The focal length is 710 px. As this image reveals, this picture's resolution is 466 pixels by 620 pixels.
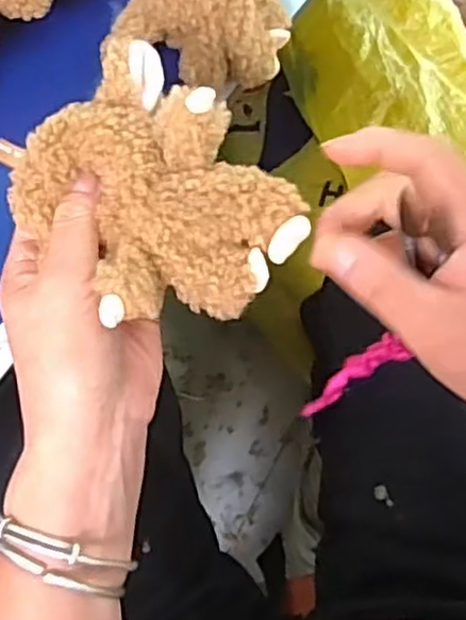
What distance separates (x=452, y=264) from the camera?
295 mm

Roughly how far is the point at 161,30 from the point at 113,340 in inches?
8.01

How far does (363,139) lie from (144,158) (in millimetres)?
97

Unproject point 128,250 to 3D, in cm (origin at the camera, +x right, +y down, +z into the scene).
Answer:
(-4.7, -2.7, 31.5)

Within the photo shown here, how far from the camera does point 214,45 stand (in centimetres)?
40.7

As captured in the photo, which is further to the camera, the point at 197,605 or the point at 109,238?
the point at 197,605

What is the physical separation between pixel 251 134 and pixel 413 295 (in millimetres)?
620

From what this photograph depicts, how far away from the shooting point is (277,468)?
3.023ft

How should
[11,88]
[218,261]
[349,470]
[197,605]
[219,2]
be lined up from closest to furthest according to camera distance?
[218,261] < [219,2] < [11,88] < [197,605] < [349,470]

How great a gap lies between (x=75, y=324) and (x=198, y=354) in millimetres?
642

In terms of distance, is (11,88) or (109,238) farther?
(11,88)

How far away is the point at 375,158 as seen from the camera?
0.294 meters

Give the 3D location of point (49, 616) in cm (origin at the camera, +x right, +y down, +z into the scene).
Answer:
(-7.5, 12.3, 30.7)

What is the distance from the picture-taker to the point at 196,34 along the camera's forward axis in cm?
40.6

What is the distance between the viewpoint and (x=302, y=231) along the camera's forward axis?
1.014ft

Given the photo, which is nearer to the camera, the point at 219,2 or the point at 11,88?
the point at 219,2

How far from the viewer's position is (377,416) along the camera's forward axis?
1.658ft

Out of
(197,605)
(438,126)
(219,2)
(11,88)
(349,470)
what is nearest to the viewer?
(219,2)

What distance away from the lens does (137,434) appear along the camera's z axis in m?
0.331

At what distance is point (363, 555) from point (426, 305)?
303 millimetres

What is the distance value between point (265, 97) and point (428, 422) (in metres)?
0.546

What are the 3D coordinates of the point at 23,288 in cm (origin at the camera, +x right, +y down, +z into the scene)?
(-9.4, -1.0, 31.9)

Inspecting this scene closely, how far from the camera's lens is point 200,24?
0.402 m
